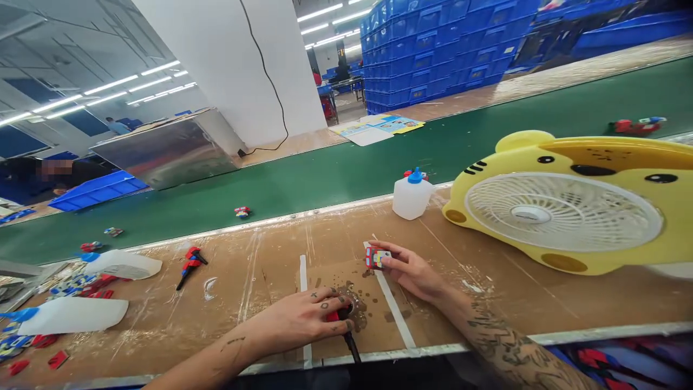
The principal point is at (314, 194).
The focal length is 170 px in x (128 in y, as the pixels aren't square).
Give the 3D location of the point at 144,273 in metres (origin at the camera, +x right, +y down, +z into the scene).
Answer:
(-0.518, 0.321, 0.516)

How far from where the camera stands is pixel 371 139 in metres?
0.934

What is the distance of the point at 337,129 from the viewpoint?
1.153m

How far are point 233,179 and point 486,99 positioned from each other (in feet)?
5.267

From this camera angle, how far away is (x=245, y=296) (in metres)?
0.412

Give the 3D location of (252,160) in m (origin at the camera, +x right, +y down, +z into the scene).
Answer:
(-0.403, -0.287, 1.110)

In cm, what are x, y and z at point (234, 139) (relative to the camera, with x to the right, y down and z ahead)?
(-55.3, -50.6, 119.0)

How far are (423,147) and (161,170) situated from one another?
160.2 centimetres

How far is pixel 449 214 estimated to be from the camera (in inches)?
16.29

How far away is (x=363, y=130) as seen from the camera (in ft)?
3.435

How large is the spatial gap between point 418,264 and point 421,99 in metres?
1.558

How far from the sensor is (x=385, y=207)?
0.524m

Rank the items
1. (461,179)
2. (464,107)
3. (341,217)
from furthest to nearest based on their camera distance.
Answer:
(464,107)
(341,217)
(461,179)

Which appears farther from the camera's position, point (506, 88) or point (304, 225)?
point (506, 88)

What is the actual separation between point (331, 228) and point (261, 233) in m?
0.239

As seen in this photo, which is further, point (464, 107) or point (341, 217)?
point (464, 107)

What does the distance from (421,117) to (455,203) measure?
91.2 centimetres

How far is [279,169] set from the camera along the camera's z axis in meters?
0.955

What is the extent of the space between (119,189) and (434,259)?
6.188 feet

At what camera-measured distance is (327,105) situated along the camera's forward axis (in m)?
3.443

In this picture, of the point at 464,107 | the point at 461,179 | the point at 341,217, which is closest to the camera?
the point at 461,179

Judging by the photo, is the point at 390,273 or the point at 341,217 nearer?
the point at 390,273

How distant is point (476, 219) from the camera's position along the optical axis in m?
0.371
